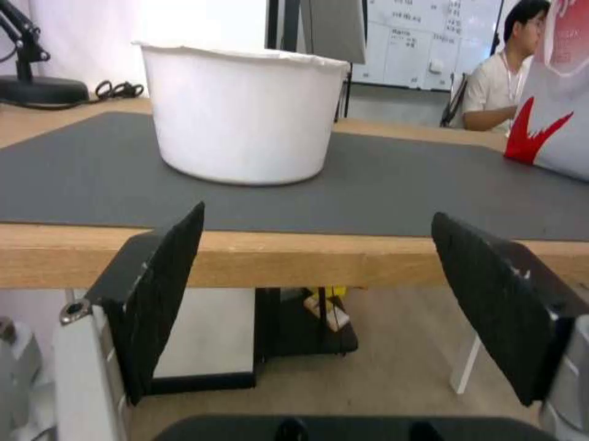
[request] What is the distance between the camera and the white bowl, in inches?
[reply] 10.6
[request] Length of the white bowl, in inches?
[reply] 7.4
